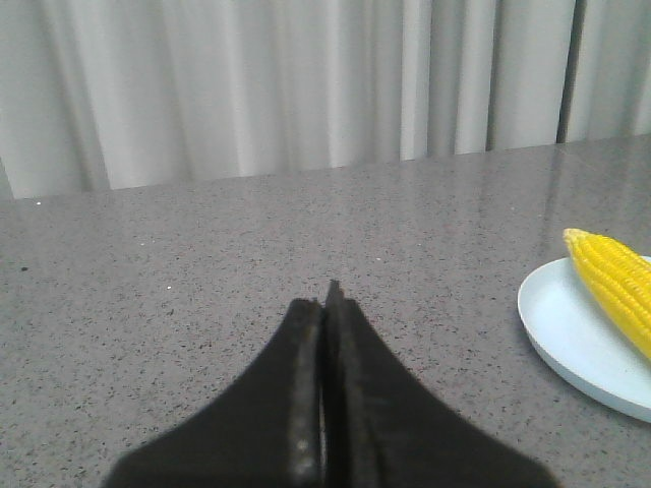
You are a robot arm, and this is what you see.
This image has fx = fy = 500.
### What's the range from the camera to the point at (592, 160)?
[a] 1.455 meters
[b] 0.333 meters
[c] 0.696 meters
c

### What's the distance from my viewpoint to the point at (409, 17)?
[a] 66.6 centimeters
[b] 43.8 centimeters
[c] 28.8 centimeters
a

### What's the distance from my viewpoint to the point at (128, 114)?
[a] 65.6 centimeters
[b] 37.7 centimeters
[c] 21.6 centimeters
a

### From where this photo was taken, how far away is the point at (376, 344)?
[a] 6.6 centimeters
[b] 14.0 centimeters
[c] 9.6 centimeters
c

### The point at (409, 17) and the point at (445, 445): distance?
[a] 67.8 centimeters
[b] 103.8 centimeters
a

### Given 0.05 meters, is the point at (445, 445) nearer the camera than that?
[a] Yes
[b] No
b

